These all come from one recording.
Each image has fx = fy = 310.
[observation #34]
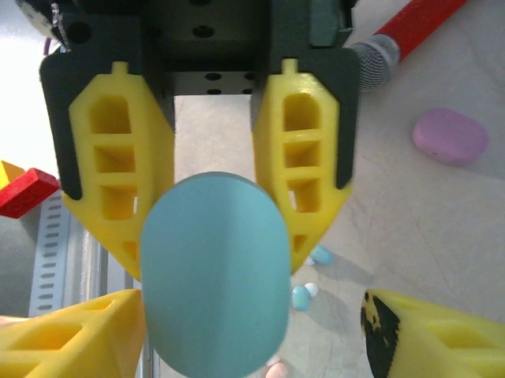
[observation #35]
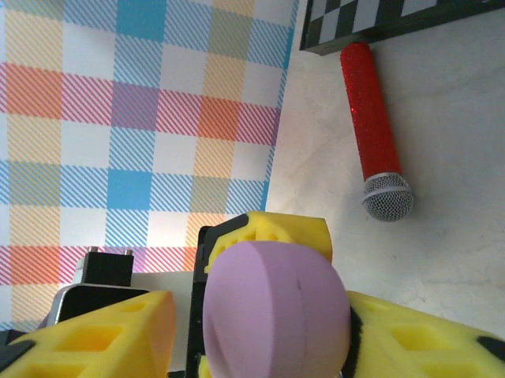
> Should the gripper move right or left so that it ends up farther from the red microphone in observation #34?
left
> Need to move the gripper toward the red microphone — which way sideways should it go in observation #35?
right
